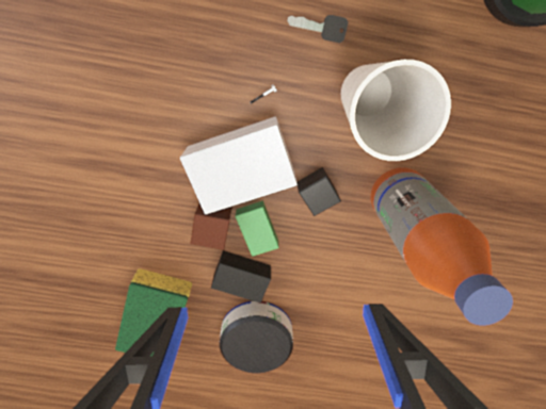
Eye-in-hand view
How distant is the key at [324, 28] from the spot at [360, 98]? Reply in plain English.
A string stretched from the spot at [360, 98] to the key at [324, 28] would measure 7.0 cm.
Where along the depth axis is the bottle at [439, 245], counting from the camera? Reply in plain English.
The depth of the bottle at [439, 245] is 27.6 cm.
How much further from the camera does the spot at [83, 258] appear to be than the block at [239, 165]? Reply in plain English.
The distance from the camera to the spot at [83, 258] minus the distance to the block at [239, 165] comes out to 8.3 cm.
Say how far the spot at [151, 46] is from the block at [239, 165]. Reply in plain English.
The distance separating the spot at [151, 46] and the block at [239, 165] is roughly 13.2 cm.
